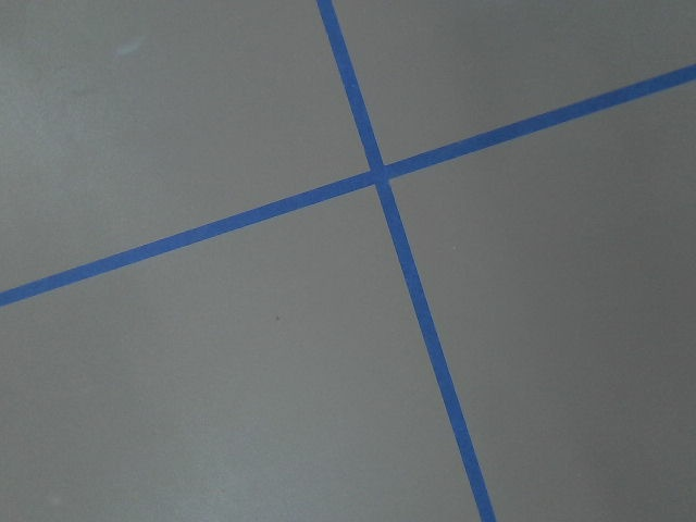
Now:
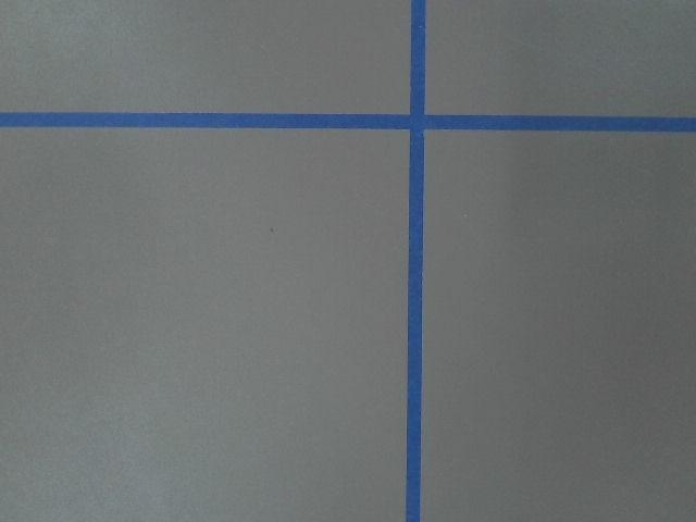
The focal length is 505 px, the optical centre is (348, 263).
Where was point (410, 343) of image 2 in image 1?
[441, 383]
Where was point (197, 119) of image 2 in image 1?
[179, 239]
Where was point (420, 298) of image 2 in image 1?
[437, 339]
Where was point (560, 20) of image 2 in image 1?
[485, 31]
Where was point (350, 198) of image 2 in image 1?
[340, 266]
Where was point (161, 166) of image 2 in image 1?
[161, 292]
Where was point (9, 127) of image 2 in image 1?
[20, 300]
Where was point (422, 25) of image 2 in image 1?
[355, 84]
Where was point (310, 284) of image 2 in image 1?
[329, 357]
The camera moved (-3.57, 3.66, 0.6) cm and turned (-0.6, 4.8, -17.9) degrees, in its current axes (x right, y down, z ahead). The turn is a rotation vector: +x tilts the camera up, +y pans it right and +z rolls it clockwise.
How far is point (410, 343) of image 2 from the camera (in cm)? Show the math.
Same point in image 1: (441, 383)
Lens distortion: small
Corrected for the turn = (441, 383) rotated by (0.6, -4.8, 17.9) degrees = (358, 392)
Parallax in x = 358 - 410 = -52 px
Pixels from centre = 358 - 348 = 10 px
Depth = (focal length · move right - pixels from centre · move ahead) / parallax = (505 · (-3.57) - 10 · 0.6) / (-52) = (-1802.85 - 6) / (-52) = -1808.85 / (-52) = 34.8 cm
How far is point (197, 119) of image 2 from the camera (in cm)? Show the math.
Same point in image 1: (179, 239)
Lens distortion: small
Corrected for the turn = (179, 239) rotated by (0.6, -4.8, 17.9) degrees = (148, 174)
Parallax in y = 174 - 119 = 55 px
Pixels from centre = 174 - 263 = -89 px
Depth = (focal length · move down - pixels from centre · move ahead) / parallax = (505 · 3.66 - (-89) · 0.6) / 55 = (1848.3 - (-53.4)) / 55 = 1901.7 / 55 = 34.6 cm
